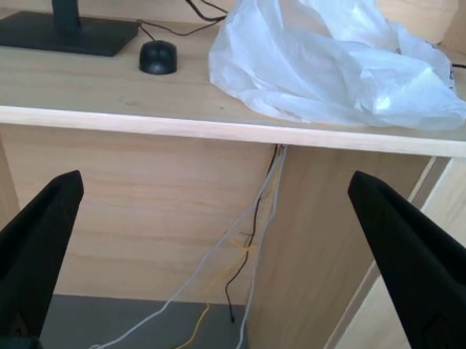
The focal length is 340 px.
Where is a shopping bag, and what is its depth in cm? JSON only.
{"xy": [330, 63], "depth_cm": 29.0}
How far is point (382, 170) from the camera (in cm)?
45.6
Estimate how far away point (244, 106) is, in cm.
37.7
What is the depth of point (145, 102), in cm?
37.2
